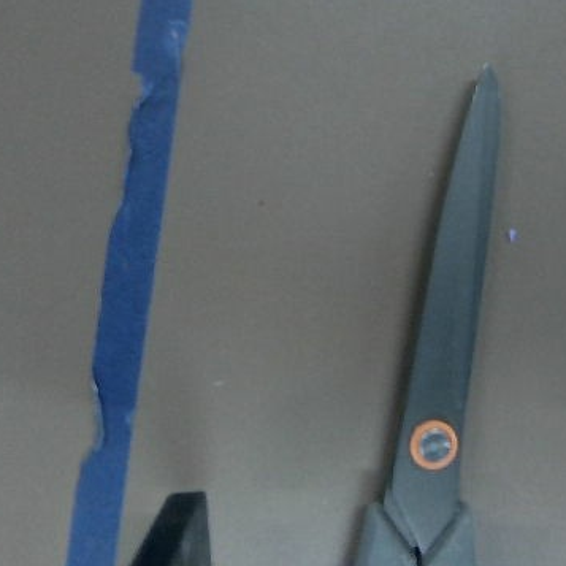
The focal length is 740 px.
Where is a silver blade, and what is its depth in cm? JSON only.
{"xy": [419, 500], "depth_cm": 16.0}
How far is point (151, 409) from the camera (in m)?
0.156
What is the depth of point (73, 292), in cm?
15.2
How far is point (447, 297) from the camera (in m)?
0.158
